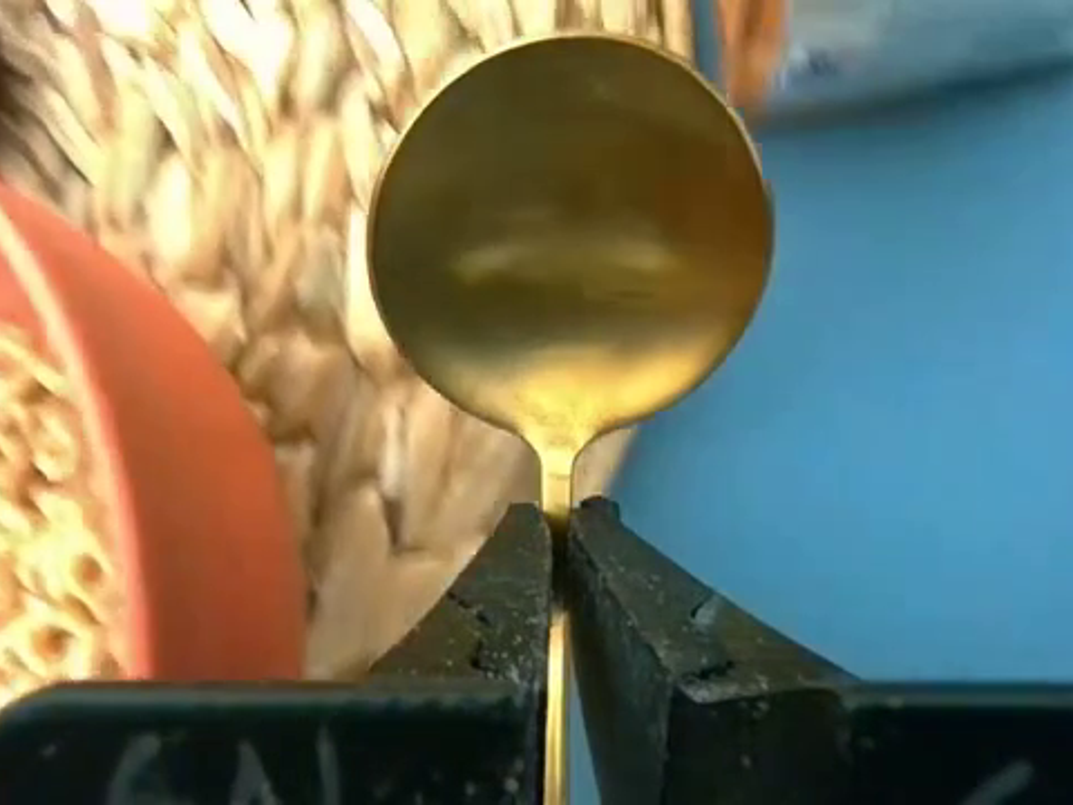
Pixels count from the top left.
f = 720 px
Q1. open gripper how much for the gold spoon at (573, 233)?
A: 14.1 centimeters
B: 3.5 centimeters
C: 5.6 centimeters
D: 8.9 centimeters
A1. C: 5.6 centimeters

